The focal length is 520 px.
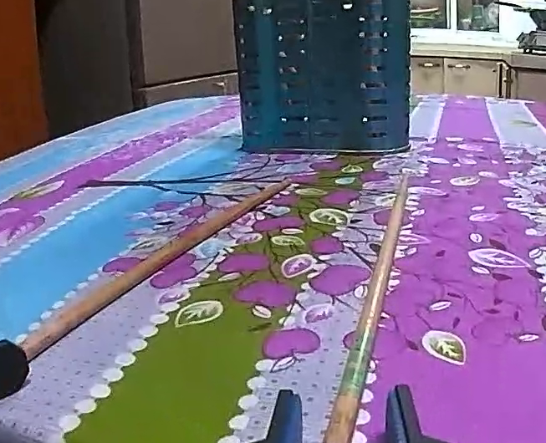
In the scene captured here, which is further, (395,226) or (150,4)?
(150,4)

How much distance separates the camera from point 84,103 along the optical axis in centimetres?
117.8

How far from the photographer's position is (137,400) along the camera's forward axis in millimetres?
144

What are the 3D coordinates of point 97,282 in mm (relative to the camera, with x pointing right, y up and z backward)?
(-82, -26, -227)

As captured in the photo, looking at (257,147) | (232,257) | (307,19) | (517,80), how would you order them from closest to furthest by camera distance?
1. (232,257)
2. (307,19)
3. (257,147)
4. (517,80)

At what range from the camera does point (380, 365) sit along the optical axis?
0.150 m

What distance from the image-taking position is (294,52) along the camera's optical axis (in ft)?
1.295

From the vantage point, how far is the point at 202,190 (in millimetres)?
346

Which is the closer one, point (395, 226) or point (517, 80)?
point (395, 226)

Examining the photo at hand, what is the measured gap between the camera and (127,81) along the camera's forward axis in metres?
1.097

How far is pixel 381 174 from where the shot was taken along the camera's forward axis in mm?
350

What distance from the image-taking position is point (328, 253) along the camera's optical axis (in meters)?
0.230

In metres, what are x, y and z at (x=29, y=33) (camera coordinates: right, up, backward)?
(-0.574, 0.448, -1.047)

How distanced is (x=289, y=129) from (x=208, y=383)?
11.82 inches

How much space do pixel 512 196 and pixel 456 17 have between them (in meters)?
3.630

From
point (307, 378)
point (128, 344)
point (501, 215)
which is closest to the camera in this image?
point (307, 378)

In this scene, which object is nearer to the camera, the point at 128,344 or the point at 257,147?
the point at 128,344

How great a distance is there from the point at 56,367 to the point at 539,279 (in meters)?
0.190

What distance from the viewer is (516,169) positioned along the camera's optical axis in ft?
1.139

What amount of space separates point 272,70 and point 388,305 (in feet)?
0.908

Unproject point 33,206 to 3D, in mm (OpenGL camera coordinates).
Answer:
(-184, 15, -365)

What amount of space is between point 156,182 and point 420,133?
25.5 centimetres

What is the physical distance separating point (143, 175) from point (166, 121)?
0.989ft
